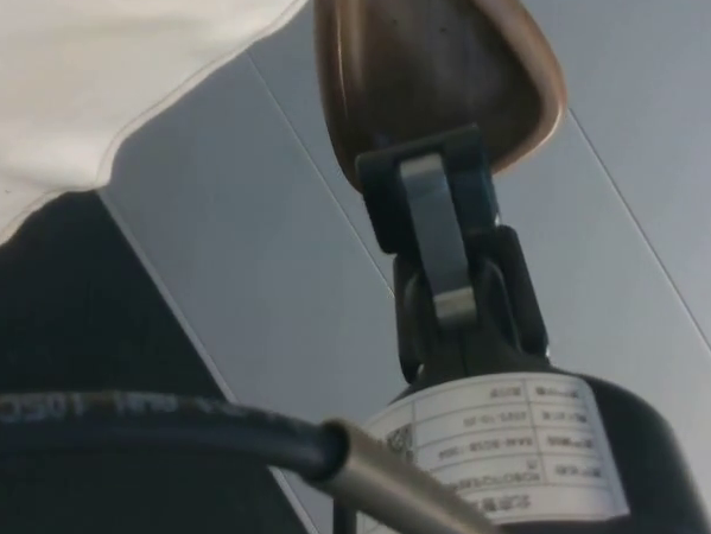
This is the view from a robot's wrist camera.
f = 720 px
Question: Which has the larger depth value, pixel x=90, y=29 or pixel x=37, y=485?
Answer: pixel x=37, y=485

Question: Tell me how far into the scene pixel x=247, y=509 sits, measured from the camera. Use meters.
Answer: roughly 1.37 m

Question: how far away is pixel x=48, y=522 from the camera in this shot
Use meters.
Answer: roughly 1.41 m

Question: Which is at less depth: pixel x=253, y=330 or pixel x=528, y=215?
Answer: pixel x=528, y=215

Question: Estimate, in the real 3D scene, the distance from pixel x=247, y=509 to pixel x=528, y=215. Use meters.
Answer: roughly 0.76 m

